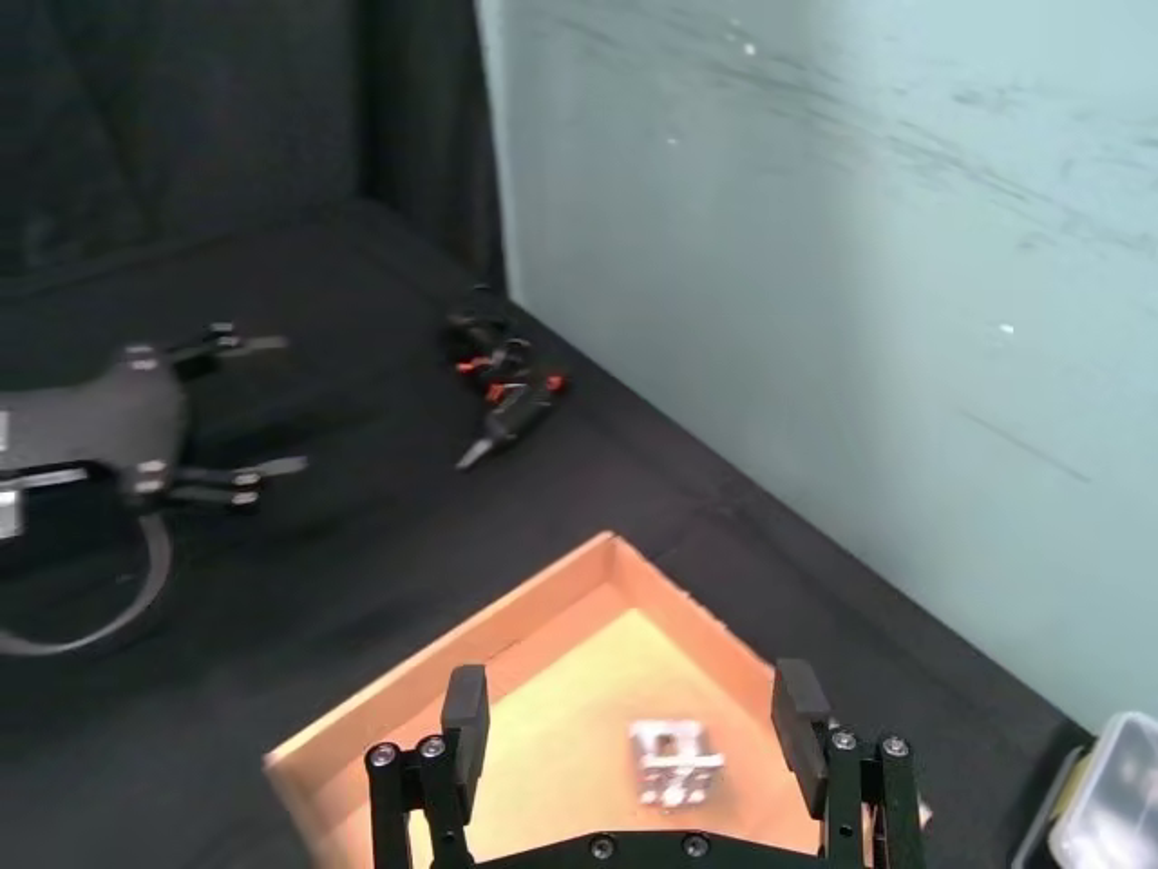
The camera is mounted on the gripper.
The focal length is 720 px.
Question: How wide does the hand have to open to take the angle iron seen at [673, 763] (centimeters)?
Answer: about 3.7 centimeters

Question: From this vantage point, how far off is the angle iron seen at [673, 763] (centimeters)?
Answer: about 30.6 centimeters

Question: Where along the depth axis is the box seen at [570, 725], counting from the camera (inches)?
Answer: about 14.0 inches

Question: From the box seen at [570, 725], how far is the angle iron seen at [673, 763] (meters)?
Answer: about 0.068 meters

